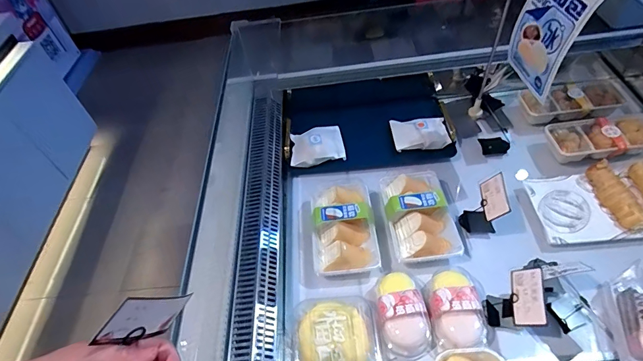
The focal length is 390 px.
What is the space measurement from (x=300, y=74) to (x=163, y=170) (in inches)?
44.78

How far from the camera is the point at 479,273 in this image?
28.62 inches

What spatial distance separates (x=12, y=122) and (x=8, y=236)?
46.3 cm

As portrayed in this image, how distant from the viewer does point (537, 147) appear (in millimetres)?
869

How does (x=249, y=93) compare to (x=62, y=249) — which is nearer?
(x=249, y=93)

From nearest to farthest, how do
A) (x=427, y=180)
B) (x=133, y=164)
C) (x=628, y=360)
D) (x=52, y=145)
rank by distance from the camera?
(x=628, y=360) → (x=427, y=180) → (x=52, y=145) → (x=133, y=164)

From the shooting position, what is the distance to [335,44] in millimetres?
1320

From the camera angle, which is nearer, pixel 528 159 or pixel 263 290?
pixel 263 290

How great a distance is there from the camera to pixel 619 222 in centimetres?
71.7

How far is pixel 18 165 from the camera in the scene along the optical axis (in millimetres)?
1481

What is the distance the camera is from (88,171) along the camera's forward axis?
184.9 centimetres

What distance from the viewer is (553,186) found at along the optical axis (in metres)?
0.798

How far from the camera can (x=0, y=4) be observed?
73.87 inches

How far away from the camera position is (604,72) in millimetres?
990

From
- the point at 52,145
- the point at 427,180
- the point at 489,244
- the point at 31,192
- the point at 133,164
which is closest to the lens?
the point at 489,244

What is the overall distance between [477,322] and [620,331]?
22.5cm

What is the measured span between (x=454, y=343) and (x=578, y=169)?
1.569ft

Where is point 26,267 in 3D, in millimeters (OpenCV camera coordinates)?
(-1031, 305, 1344)

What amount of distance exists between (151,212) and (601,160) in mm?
1648

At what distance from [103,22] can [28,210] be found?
1449 millimetres

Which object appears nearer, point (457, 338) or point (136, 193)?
point (457, 338)

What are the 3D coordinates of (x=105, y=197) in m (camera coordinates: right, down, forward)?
(-1.019, 0.079, 1.818)

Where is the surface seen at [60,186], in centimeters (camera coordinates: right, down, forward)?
(-110.1, 2.4, 162.3)
